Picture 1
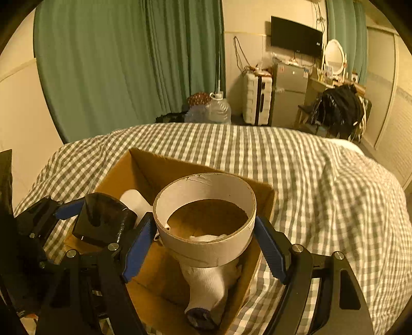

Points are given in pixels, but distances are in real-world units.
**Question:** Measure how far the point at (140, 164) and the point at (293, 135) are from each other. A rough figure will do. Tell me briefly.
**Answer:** Looks like 36 centimeters.

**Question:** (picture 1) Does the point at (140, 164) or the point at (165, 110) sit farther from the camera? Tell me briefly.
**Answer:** The farther one is the point at (165, 110).

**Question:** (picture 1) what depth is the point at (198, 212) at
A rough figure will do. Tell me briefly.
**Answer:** 27 centimeters or so.

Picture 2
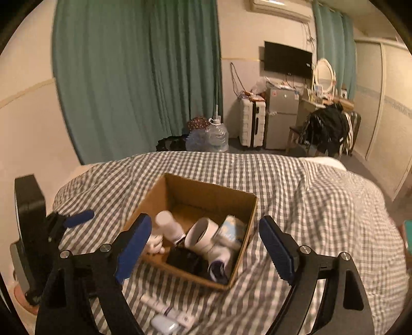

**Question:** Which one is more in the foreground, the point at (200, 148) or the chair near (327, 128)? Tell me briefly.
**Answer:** The chair near (327, 128) is closest.

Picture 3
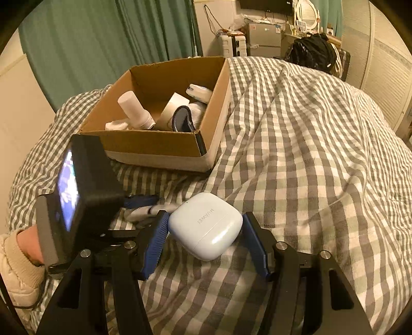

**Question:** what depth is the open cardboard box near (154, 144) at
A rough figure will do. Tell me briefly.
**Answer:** Looks like 18 centimeters.

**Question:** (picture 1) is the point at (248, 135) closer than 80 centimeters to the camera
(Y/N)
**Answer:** Y

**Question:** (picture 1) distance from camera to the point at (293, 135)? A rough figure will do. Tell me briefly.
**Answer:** I'd estimate 36 centimeters.

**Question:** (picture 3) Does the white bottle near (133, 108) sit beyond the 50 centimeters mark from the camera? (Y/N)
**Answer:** N

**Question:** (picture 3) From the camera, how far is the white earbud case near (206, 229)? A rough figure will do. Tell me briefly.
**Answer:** It's about 10 centimeters away.

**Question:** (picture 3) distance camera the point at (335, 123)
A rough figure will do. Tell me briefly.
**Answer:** Roughly 17 centimeters from the viewpoint.

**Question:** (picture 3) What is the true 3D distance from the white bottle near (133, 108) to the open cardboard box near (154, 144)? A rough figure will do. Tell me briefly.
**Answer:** Roughly 12 centimeters.

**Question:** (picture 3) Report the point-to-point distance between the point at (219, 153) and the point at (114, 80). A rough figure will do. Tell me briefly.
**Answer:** About 161 centimeters.

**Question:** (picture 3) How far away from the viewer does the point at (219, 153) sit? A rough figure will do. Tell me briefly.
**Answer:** Roughly 23 centimeters from the viewpoint.

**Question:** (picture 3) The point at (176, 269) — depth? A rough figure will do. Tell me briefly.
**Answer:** 13 centimeters or so.

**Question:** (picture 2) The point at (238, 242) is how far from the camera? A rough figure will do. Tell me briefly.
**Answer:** It's roughly 27 centimeters from the lens.

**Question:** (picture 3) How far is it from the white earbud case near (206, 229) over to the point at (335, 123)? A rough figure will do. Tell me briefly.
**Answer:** About 23 centimeters, straight-line.

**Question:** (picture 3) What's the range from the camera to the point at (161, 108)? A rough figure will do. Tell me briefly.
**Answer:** About 33 centimeters.

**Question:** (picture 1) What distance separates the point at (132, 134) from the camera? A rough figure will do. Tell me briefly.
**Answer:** 42 centimeters, roughly.

